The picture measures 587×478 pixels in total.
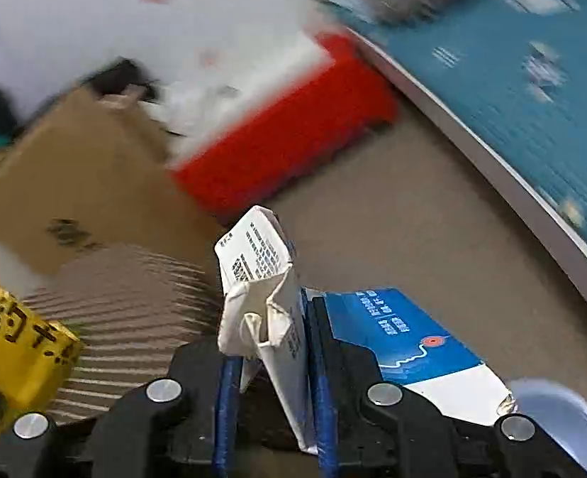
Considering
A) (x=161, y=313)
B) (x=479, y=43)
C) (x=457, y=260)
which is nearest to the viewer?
(x=161, y=313)

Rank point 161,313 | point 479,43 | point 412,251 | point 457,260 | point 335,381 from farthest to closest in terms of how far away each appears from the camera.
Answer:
point 412,251 > point 457,260 > point 479,43 > point 161,313 > point 335,381

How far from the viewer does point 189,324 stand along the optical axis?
326 mm

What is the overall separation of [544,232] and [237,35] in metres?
1.383

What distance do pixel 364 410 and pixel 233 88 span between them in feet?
5.455

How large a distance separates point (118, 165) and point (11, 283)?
0.504m

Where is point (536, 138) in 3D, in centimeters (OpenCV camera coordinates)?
(37.9, -14.7, 59.1)

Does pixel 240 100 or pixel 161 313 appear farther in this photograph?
pixel 240 100

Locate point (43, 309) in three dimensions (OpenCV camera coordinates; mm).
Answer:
(-333, 101, 514)

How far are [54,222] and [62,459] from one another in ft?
4.107

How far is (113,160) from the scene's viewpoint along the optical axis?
3.804 feet

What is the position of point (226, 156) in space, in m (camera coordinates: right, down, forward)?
(-0.233, -0.285, 1.491)

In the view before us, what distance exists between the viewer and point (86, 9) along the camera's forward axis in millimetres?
1375

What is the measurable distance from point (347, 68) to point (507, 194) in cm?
83.5

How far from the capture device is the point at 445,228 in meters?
1.146

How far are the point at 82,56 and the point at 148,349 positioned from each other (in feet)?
5.191

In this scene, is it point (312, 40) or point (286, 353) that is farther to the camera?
point (312, 40)

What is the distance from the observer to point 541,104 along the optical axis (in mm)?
623

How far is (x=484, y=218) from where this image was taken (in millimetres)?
1084

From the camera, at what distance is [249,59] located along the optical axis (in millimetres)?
1635

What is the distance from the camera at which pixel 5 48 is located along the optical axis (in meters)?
1.374

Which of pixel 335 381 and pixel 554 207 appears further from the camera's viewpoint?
pixel 554 207

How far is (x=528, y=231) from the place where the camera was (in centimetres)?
97.3
